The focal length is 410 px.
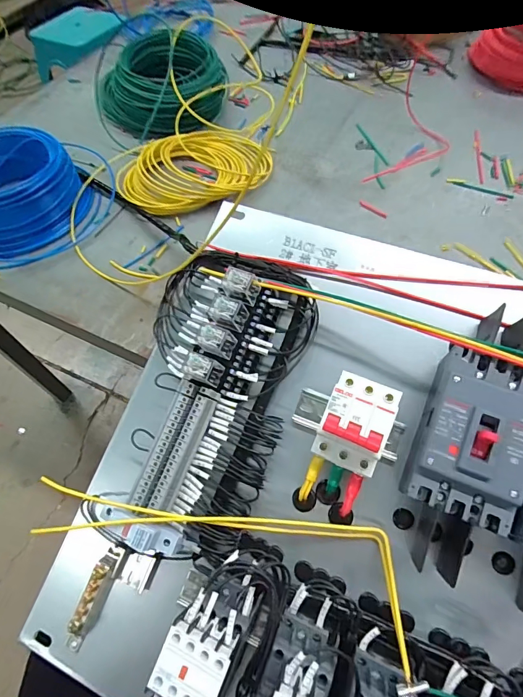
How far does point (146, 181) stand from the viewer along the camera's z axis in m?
0.599

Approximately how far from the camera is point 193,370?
0.368 m

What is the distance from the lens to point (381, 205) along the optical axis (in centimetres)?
58.1

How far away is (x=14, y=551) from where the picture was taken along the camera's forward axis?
0.923m

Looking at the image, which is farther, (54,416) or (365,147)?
(54,416)

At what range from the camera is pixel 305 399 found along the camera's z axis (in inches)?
16.08

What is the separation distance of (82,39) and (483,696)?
77.97 inches

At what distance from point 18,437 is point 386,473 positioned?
1036mm

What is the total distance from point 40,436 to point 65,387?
0.472 feet

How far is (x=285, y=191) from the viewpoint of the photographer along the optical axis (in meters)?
0.597

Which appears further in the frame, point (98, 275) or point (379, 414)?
point (98, 275)

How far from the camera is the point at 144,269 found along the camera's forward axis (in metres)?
0.538

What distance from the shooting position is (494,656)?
328 mm

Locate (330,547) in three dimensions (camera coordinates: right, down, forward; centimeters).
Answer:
(6.4, 18.4, 37.6)

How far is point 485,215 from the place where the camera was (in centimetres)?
55.9

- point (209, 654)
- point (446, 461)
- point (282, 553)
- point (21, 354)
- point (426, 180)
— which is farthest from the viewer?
point (21, 354)

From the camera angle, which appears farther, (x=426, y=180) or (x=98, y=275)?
(x=426, y=180)

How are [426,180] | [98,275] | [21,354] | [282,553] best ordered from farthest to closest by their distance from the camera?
1. [21,354]
2. [426,180]
3. [98,275]
4. [282,553]

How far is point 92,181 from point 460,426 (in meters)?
0.606

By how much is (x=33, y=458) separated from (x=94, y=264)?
771mm

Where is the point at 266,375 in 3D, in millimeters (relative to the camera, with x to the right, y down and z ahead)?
(5, 28, 412)

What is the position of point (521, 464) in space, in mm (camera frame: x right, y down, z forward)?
(193, 86, 302)

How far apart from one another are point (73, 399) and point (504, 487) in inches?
43.74
